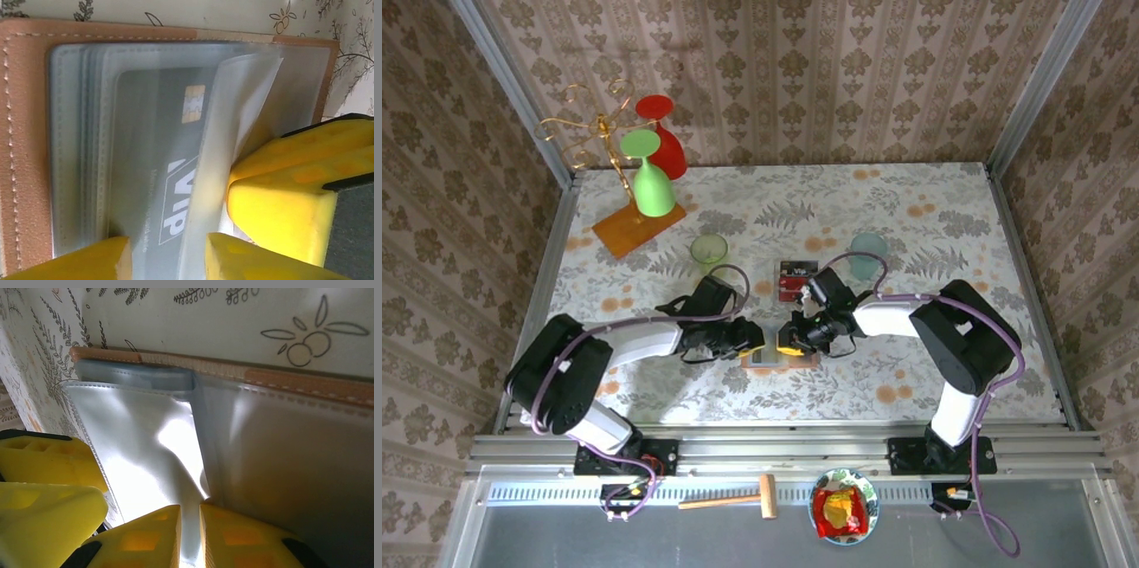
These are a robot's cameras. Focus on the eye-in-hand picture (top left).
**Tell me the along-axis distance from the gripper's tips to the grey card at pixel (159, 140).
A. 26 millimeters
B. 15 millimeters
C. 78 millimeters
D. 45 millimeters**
B

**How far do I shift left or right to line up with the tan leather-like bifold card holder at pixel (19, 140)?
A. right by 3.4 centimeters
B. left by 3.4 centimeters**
B

